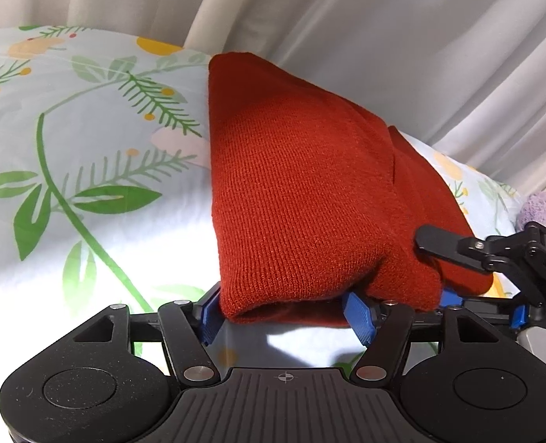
What is the distance between the camera and pixel (408, 38)? Tell me briefly. Answer: Its depth is about 32.7 centimetres.
Between pixel (414, 84) and pixel (227, 345), which is nearer the lens? Tell me briefly. Answer: Pixel (227, 345).
What's the 3D distance pixel (143, 180) to pixel (309, 74)? Tell me briefly. Answer: approx 31.5 centimetres
Depth estimate for pixel (143, 180), please. Tell me briefly. Answer: The depth is 18.4 centimetres.
what depth is pixel (67, 233) at
Tell me briefly. Answer: Estimated at 14.0 centimetres.
Distance of pixel (414, 84) relative to pixel (108, 261)? Tell me briefly. Answer: Best guess: 47.5 centimetres.
For pixel (108, 261) and pixel (309, 74), which is farther from the camera? Tell me briefly. Answer: The farther one is pixel (309, 74).
